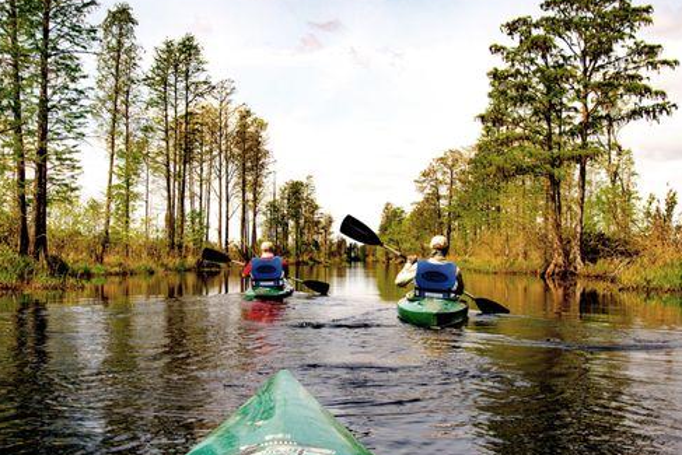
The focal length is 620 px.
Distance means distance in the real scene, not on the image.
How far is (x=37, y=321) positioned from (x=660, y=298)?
17.4 metres

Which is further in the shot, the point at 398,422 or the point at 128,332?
the point at 128,332

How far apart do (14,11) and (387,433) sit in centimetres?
2100

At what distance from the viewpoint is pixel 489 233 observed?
160ft

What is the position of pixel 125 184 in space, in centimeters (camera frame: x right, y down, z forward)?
(-1219, -245, 3542)

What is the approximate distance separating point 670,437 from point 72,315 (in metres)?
11.7

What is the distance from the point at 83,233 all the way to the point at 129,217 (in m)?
3.56

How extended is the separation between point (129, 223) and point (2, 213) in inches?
432

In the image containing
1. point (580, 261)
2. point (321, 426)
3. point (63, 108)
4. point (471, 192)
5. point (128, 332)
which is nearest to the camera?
point (321, 426)

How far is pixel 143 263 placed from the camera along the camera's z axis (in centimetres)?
3258

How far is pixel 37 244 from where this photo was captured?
21.6m

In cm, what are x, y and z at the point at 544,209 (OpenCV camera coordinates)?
(1234, -110, 3774)

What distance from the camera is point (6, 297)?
17.1 meters

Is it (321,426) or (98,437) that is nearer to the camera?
(321,426)

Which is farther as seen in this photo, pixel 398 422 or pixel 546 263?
pixel 546 263

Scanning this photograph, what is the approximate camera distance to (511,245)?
141ft

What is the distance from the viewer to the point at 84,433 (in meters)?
5.42

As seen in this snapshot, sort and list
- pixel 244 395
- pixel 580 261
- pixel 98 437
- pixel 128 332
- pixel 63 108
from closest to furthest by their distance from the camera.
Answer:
pixel 98 437
pixel 244 395
pixel 128 332
pixel 63 108
pixel 580 261

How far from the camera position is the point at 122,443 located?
5134mm

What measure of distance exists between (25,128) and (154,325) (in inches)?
529

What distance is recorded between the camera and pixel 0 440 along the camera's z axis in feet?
17.0

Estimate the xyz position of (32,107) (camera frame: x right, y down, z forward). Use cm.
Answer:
(-1058, -414, 2160)

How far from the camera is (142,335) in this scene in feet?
36.2
